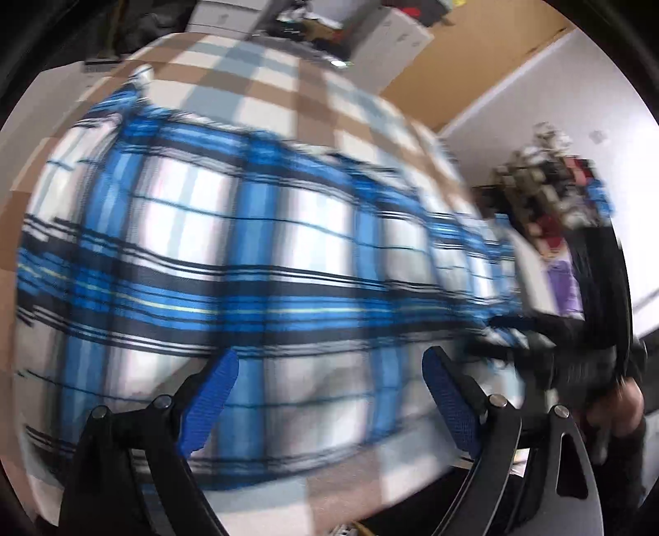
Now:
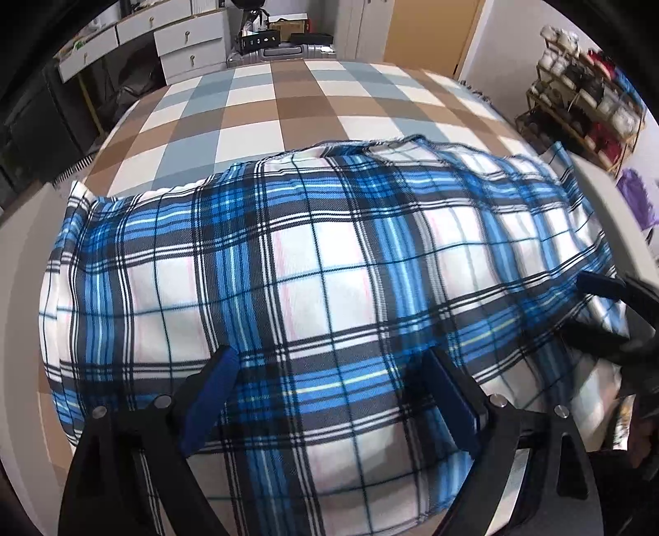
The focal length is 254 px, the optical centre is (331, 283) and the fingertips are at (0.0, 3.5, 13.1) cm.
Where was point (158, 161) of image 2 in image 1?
[185, 96]
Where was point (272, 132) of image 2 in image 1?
[285, 118]
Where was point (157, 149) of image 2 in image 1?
[186, 85]
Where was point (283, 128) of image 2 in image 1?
[295, 120]
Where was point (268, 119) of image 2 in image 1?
[285, 106]
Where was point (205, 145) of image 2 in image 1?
[228, 103]
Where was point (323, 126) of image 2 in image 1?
[324, 133]
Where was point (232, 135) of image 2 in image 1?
[254, 107]
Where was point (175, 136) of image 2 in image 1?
[204, 82]
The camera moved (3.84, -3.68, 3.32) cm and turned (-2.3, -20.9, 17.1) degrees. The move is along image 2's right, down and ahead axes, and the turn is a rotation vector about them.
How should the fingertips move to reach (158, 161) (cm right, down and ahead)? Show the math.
In image 1: (185, 96)
Lens distortion: too large to triangulate
Depth by eye: about 18.3 cm
Right of the camera: about -16.9 cm
Down from the camera: about -11.8 cm
Offset = (right, down, depth) - fingertips = (-16.9, -11.8, 18.3) - (0.0, 3.5, 13.1) = (-16.9, -15.3, 5.2) cm
Between the fingers? no
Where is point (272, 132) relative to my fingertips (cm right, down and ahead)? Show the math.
In image 1: (285, 118)
Lens distortion: too large to triangulate
Depth by eye: about 20.3 cm
Right of the camera: about -5.5 cm
Down from the camera: about -14.1 cm
Offset = (right, down, depth) - fingertips = (-5.5, -14.1, 20.3) - (0.0, 3.5, 13.1) = (-5.5, -17.6, 7.2) cm
Between the fingers? no
